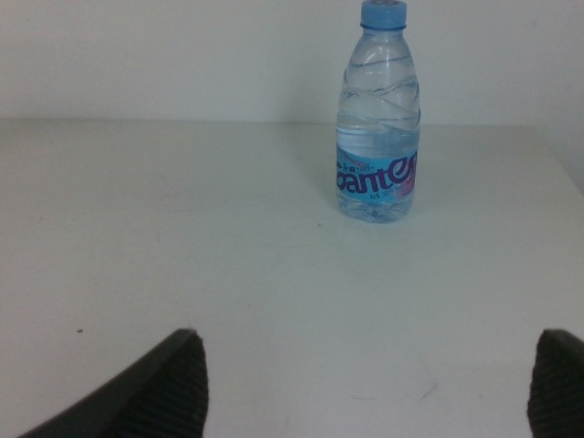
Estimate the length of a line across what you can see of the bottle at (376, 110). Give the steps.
Physical span ≈ 6.3 cm
Edge pixels: (338, 108), (420, 113)
Span in the image = √((420 − 338)² + (113 − 108)²) = 82 px
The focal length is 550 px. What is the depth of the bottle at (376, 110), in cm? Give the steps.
Depth = focal length × physical span / span in the image = 550 × 6.3 / 82 = 42.3 cm
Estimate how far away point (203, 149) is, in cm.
58.7
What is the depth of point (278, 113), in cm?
64.3
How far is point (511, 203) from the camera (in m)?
0.490
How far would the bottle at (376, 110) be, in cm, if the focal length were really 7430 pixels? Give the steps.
Depth = focal length × physical span / span in the image = 7430 × 6.3 / 82 = 570.8 cm
